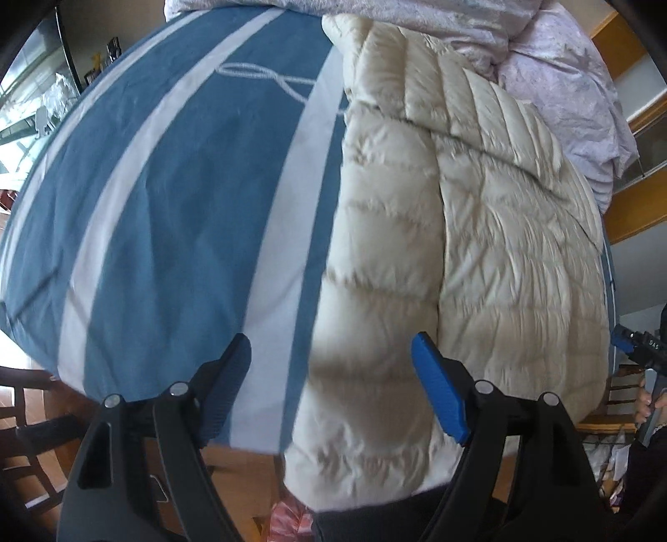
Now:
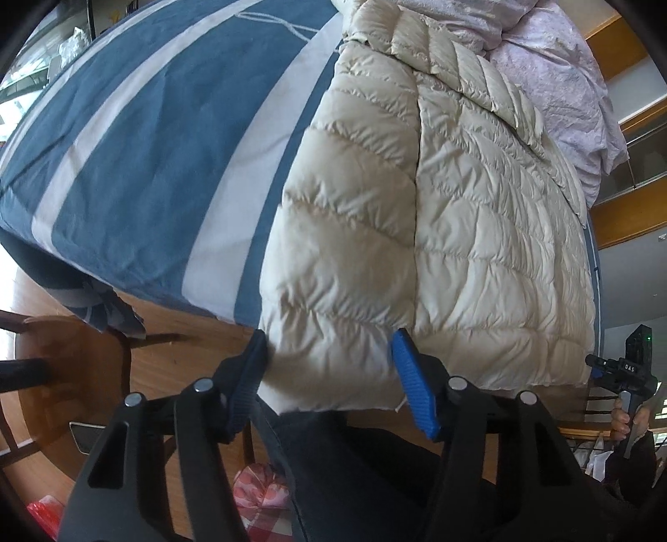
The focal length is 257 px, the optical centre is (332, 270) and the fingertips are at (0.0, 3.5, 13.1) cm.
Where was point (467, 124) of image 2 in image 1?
[490, 195]
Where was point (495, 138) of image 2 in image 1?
[518, 201]
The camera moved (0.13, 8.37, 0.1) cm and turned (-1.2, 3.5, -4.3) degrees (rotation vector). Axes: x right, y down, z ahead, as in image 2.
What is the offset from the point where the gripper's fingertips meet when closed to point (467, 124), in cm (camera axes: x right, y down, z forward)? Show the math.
Same point in image 1: (490, 195)
Lens distortion: too large to triangulate
Estimated depth ≈ 19.3 cm
Right of the camera ≈ 13.0 cm
Down from the camera ≈ -14.2 cm
From the fingertips = (right, down, depth) − fingertips = (13.0, -14.2, 19.3) − (0.0, 3.5, 13.1) = (13.0, -17.7, 6.2) cm
Would closing now pinch that exact spot? no
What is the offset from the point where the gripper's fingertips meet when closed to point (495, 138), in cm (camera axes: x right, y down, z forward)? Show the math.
Same point in image 1: (518, 201)
Lens distortion: too large to triangulate
Estimated depth ≈ 20.7 cm
Right of the camera ≈ 17.5 cm
Down from the camera ≈ -14.2 cm
From the fingertips = (right, down, depth) − fingertips = (17.5, -14.2, 20.7) − (0.0, 3.5, 13.1) = (17.5, -17.7, 7.6) cm
Would closing now pinch that exact spot? no
